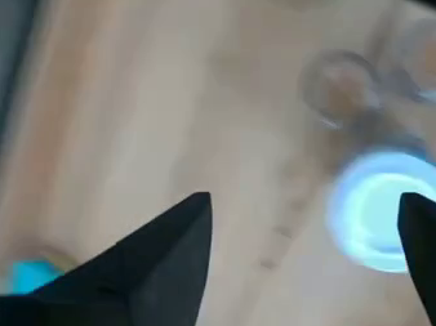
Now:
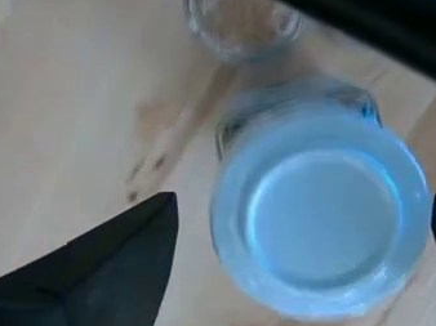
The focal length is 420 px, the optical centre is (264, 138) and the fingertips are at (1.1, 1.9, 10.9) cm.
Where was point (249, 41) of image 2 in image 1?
[347, 115]
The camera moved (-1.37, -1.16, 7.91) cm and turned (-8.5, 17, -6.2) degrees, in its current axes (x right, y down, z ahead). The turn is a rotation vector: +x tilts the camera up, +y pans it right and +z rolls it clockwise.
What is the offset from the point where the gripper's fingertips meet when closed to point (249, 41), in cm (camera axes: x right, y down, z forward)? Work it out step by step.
Match in image 1: (347, 115)
Lens distortion: small
Without the rotation = (347, 115) rotated by (8.5, -17, 6.2) degrees = (227, 54)
Shift in x = 227 − 249 = -22 px
Pixels from centre = 227 − 264 = -37 px
Depth = (focal length × move right − pixels from centre × move ahead) / shift = (420 × (-1.37) − (-37) × 7.91) / (-22) = (-575.4 − (-292.67)) / (-22) = -282.73 / (-22) = 12.9 cm
Right of the camera = (x − centre x) × depth / focal length = (249 − 264) × 12.9 / 420 = -0.5 cm
Down from the camera = (y − centre y) × depth / focal length = (41 − 138) × 12.9 / 420 = -3.0 cm
From the fingertips = (right, down, depth) − fingertips = (-0.5, -3.0, 12.9) − (1.1, 1.9, 10.9) = (-1.6, -4.9, 2.0) cm
If I closed now, would that point be between the fingertips? no
